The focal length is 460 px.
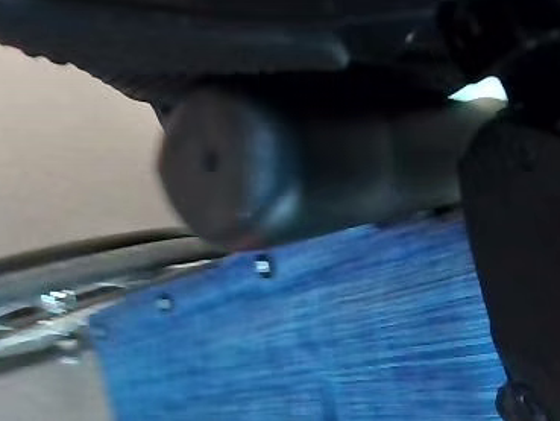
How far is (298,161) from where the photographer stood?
0.07 meters

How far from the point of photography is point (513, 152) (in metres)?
0.07

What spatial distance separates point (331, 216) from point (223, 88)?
0.081 ft

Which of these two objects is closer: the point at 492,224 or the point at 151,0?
the point at 151,0

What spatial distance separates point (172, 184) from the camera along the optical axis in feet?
0.26

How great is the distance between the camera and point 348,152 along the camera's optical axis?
0.237 ft

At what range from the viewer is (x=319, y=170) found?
0.07 meters

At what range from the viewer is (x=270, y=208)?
6.6 centimetres

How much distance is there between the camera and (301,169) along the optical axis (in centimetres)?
6.8

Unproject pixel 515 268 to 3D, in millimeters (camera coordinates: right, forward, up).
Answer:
(40, 75, -10)

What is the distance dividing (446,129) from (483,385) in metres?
0.13

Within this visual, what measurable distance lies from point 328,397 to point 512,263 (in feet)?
0.55

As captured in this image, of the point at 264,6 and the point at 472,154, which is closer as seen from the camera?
the point at 264,6

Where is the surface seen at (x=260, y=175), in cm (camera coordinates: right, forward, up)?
(-0.3, 6.7, 0.5)

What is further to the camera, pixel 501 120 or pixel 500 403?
pixel 500 403

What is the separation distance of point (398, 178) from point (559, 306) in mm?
33

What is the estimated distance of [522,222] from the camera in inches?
2.76

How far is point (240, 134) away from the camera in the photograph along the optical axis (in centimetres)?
6.9

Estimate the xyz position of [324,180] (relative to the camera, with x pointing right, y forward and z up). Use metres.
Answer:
(0.007, 0.070, 0.005)

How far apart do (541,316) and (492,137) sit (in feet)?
0.10

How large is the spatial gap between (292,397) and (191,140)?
0.649ft
